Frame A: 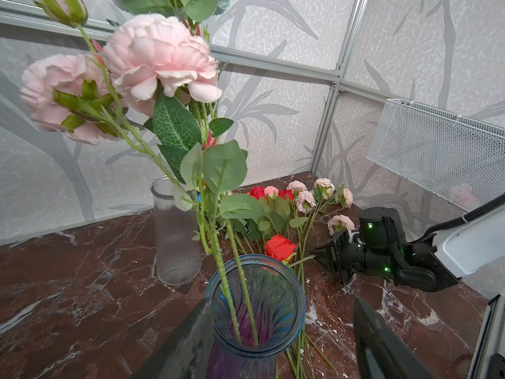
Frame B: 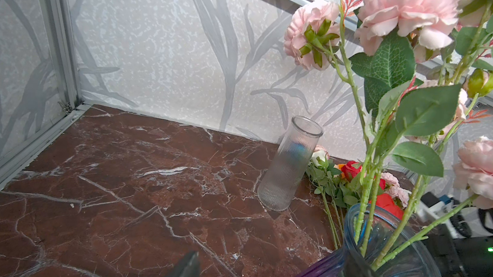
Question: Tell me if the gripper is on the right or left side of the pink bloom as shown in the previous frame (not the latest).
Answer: Right.

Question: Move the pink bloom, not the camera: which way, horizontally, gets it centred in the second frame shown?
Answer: Left.

